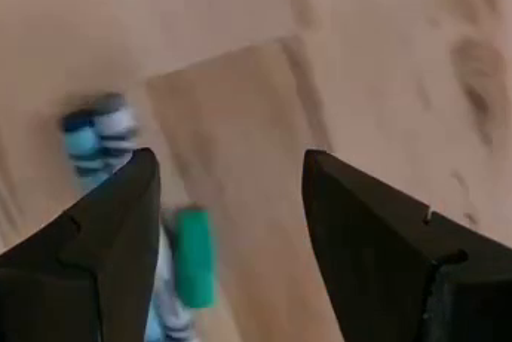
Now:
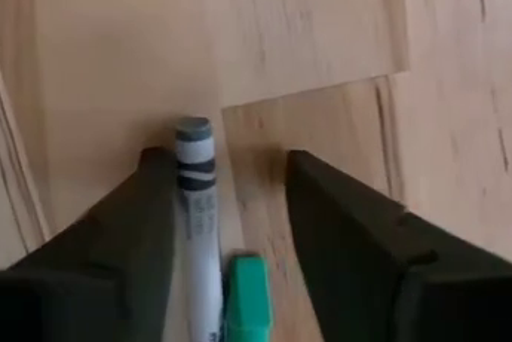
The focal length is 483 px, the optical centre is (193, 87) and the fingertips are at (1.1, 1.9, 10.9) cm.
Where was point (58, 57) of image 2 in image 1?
out of view
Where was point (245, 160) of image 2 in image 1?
[174, 124]
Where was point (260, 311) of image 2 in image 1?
[204, 257]
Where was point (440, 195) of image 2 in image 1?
[363, 138]
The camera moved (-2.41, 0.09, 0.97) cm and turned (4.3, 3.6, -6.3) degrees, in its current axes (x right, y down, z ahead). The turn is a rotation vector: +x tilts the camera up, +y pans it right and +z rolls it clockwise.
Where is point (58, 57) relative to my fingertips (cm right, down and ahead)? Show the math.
Match in image 1: out of view, so can't triangulate
Depth by eye: about 9.5 cm
Right of the camera = (x - centre x) * depth / focal length = (58 - 193) * 9.5 / 483 = -2.7 cm
Down from the camera = (y - centre y) * depth / focal length = (57 - 87) * 9.5 / 483 = -0.6 cm
From the fingertips = (right, down, depth) - fingertips = (-2.7, -0.6, 9.5) - (1.1, 1.9, 10.9) = (-3.8, -2.5, -1.4) cm
Would closing now pinch that exact spot? no
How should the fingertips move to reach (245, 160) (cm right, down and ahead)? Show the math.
Match in image 1: (174, 124)
Lens distortion: small
With the camera's turn undone = (174, 124) rotated by (-4.3, -3.6, 6.3) degrees = (137, 157)
Disparity in x = 137 - 245 = -108 px
Pixels from centre = 137 - 193 = -56 px
Depth = (focal length * move right - pixels from centre * move ahead) / disparity = (483 * (-2.41) - (-56) * 0.97) / (-108) = (-1164.03 - (-54.32)) / (-108) = -1109.71 / (-108) = 10.3 cm
Right of the camera = (x - centre x) * depth / focal length = (245 - 193) * 10.3 / 483 = 1.1 cm
Down from the camera = (y - centre y) * depth / focal length = (160 - 87) * 10.3 / 483 = 1.6 cm
From the fingertips = (right, down, depth) - fingertips = (1.1, 1.6, 10.3) - (1.1, 1.9, 10.9) = (0.0, -0.3, -0.6) cm
Would closing now pinch that exact spot? yes
